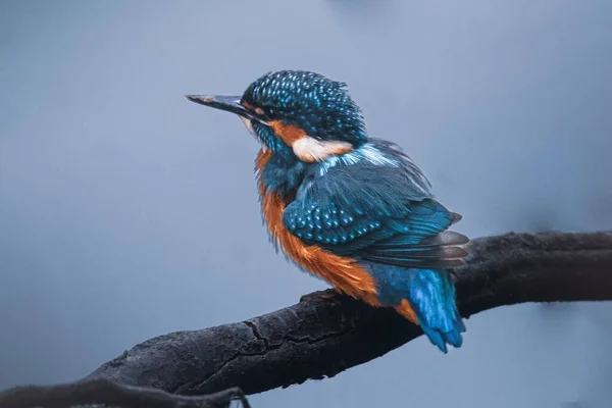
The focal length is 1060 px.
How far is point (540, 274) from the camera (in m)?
0.403
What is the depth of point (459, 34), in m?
0.428
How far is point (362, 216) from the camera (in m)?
0.375
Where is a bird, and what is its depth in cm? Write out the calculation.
Pixel: (349, 200)
Edge pixels: (251, 84), (461, 343)
Size in pixels = √((461 - 251)² + (343 - 84)²) = 333 px
True size ≈ 12.0 cm
Distance from the camera = focal length · true size / size in pixels = 1060 · 12.0 / 333 = 38.2 cm
